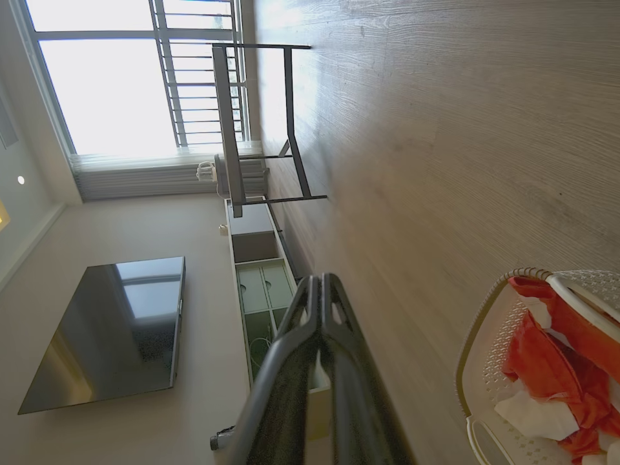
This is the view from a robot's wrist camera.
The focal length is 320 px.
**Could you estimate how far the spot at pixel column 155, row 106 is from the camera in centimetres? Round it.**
The depth is 342 centimeters.

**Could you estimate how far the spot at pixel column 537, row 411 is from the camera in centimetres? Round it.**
The depth is 44 centimeters.

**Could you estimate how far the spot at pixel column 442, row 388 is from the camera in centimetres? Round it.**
The depth is 81 centimeters.

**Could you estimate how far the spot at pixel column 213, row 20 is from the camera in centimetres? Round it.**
The depth is 315 centimeters.

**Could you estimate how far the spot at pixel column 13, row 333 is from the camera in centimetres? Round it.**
The depth is 201 centimeters.

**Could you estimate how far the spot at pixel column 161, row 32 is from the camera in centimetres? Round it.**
The depth is 310 centimeters.

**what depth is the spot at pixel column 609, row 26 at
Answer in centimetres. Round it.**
Estimated at 36 centimeters.

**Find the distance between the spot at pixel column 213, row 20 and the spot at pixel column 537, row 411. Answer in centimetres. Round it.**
Just about 383 centimeters.

